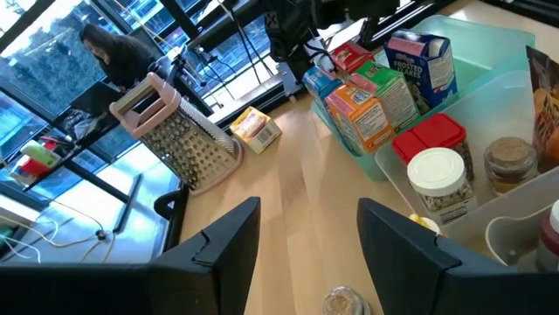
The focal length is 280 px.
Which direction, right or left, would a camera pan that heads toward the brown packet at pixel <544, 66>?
right
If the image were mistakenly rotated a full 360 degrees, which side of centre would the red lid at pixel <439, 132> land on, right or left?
right
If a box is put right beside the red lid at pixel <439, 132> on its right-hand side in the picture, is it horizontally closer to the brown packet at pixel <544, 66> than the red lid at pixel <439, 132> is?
yes
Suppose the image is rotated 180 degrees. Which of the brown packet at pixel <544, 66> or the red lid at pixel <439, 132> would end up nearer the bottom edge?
the brown packet
